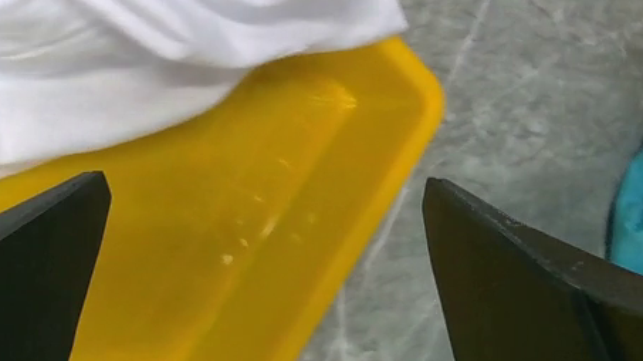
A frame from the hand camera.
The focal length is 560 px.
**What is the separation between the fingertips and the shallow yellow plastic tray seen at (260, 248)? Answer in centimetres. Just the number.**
16.5

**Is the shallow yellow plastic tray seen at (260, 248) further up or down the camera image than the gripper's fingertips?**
down

